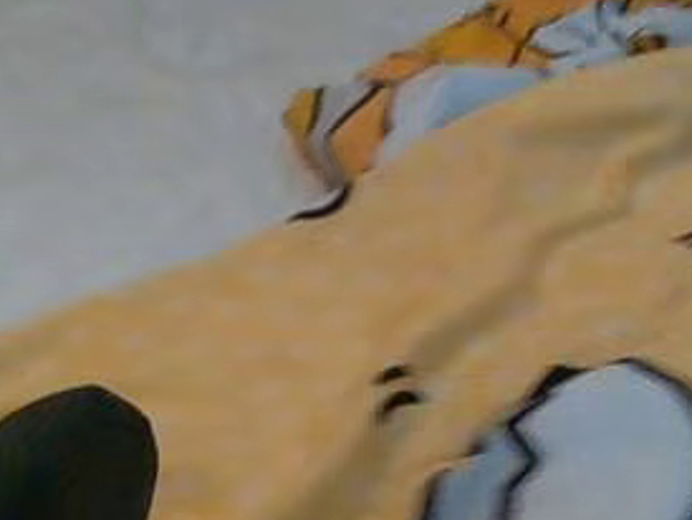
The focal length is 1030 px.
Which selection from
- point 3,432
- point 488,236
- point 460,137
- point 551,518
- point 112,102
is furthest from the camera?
point 112,102

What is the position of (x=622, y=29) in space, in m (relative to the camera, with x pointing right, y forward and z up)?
(0.229, 0.871, 0.189)

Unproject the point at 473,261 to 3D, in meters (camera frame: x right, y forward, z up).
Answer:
(0.053, 0.432, -0.001)

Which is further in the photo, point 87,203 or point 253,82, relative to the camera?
point 253,82

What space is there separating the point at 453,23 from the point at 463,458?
0.64m

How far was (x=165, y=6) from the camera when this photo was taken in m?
1.14

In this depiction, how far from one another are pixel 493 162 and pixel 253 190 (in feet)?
0.71

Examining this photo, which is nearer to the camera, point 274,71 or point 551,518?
point 551,518

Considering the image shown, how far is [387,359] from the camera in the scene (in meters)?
0.39

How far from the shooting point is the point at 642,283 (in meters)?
0.39

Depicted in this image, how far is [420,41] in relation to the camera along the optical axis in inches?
35.07

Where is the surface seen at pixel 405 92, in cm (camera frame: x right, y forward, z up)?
(3.4, 59.3, 9.3)

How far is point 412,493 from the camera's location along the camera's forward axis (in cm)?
32.8

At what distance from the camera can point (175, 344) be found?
1.434ft

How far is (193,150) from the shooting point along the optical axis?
0.73 m

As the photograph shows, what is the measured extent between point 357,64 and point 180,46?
19.3 cm

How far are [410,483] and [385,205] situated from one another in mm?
182

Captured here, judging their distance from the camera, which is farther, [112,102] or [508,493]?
[112,102]

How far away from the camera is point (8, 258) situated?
605 millimetres

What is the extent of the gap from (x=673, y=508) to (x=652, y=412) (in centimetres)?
4.1

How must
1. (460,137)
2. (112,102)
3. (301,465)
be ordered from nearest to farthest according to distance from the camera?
1. (301,465)
2. (460,137)
3. (112,102)

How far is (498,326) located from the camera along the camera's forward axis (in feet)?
1.27

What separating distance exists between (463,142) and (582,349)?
0.556ft
